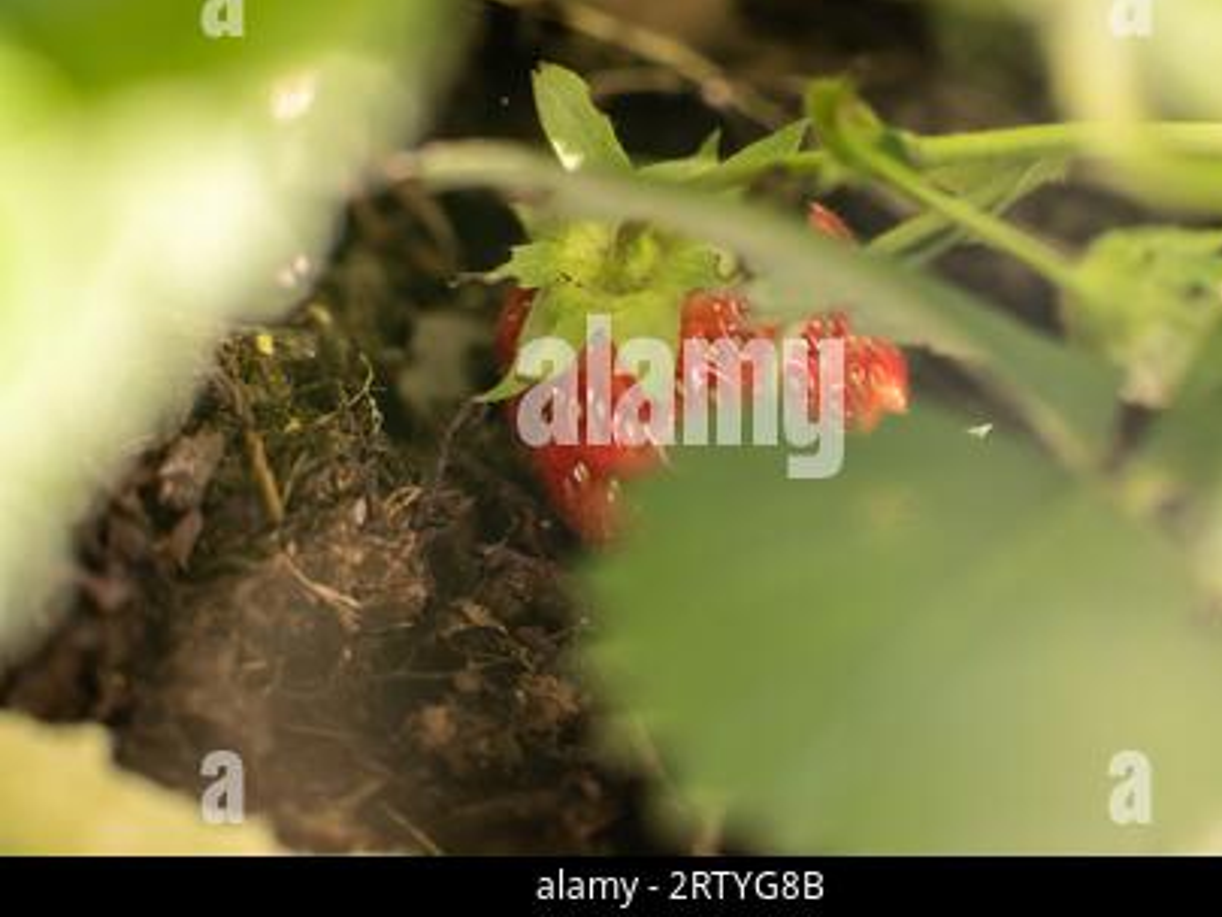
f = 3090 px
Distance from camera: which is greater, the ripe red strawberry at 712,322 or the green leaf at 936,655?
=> I think the ripe red strawberry.
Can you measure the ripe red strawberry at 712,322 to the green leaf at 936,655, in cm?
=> Somewhere around 5.5 centimeters.
